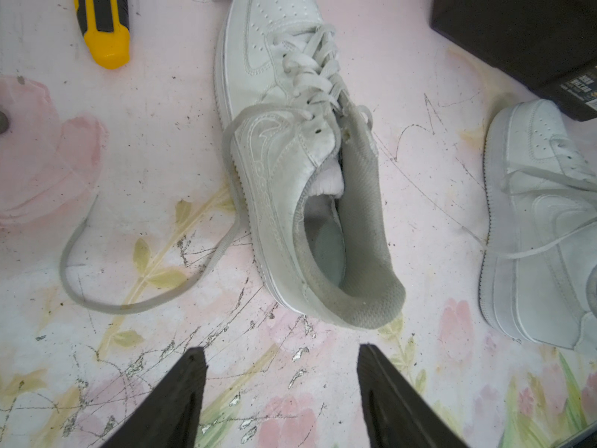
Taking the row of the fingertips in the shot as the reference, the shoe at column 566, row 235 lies above it.
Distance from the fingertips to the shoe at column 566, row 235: 31.9 centimetres.
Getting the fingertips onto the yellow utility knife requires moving 13.7 centimetres to the left, 12.7 centimetres up and 17.4 centimetres forward.
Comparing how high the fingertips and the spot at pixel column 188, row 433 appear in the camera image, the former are higher.
